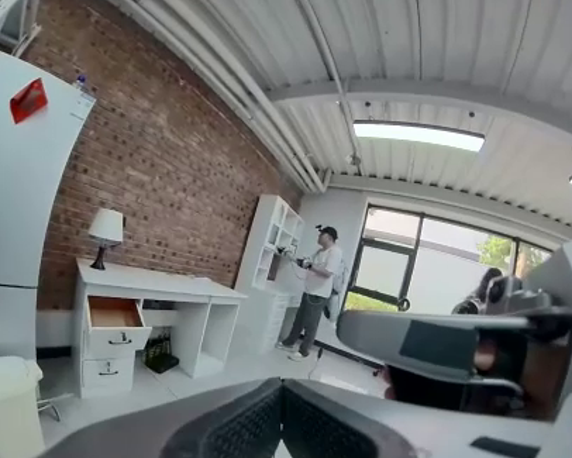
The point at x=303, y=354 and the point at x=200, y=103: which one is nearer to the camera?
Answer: It's the point at x=200, y=103.
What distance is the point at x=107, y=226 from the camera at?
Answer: Around 1.01 metres.
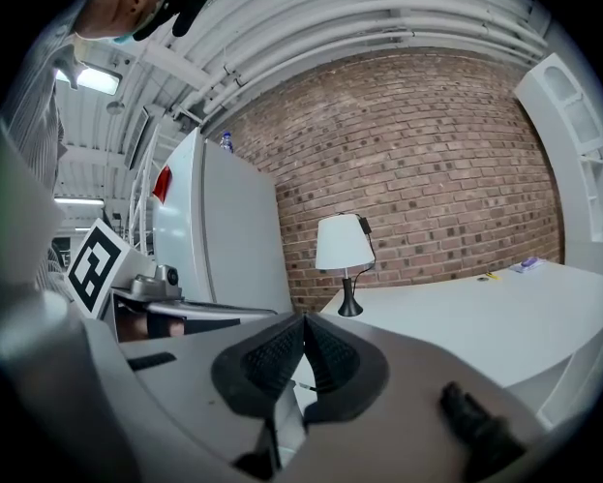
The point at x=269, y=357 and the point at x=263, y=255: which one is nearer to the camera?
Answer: It's the point at x=269, y=357.
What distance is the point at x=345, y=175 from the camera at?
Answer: Around 0.78 metres.
